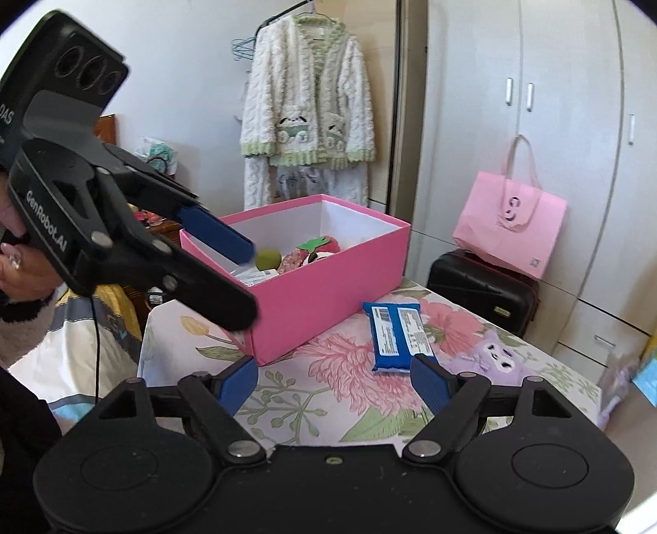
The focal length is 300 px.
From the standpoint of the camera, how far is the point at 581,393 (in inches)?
11.65

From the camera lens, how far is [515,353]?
36.9 centimetres

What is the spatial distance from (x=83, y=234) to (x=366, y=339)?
0.351m

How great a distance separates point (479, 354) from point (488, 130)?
85.7cm

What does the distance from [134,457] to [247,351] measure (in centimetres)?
29.6

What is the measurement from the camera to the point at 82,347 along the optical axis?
61.5cm

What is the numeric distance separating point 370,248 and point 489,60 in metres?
0.894

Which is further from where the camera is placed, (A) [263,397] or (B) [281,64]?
(B) [281,64]

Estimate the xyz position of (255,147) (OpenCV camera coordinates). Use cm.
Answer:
(-28.0, -50.2, 97.5)

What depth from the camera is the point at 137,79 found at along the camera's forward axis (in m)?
0.976

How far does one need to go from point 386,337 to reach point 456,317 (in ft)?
0.467

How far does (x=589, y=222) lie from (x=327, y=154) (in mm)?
986

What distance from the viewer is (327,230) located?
588mm

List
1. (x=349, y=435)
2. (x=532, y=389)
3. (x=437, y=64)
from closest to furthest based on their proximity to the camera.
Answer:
(x=532, y=389) → (x=349, y=435) → (x=437, y=64)

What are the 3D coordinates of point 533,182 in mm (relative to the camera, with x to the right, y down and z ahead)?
(636, -340, 786)

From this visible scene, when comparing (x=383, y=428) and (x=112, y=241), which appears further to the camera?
(x=383, y=428)

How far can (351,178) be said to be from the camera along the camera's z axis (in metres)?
1.325

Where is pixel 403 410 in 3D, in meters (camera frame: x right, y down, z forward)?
(0.071, 0.126, 0.294)

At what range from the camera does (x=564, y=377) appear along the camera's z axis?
0.324 meters

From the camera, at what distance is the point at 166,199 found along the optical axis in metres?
0.162

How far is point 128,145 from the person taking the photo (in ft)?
3.673

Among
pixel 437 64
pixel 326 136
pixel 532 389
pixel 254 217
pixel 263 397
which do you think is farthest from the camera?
pixel 326 136

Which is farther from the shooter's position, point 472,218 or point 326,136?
point 326,136
